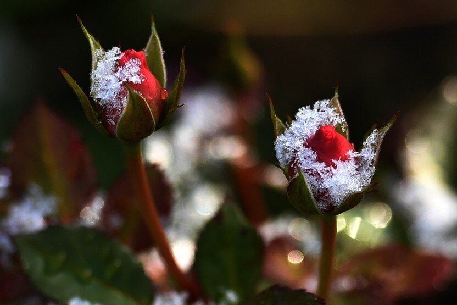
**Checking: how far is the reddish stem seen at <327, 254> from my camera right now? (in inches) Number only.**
5.7

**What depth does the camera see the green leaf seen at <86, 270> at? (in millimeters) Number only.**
158

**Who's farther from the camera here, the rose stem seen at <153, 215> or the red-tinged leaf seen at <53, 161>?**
red-tinged leaf

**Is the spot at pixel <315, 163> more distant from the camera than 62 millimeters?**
Yes

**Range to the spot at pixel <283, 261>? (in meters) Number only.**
0.194

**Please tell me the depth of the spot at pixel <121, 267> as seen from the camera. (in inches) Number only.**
6.3

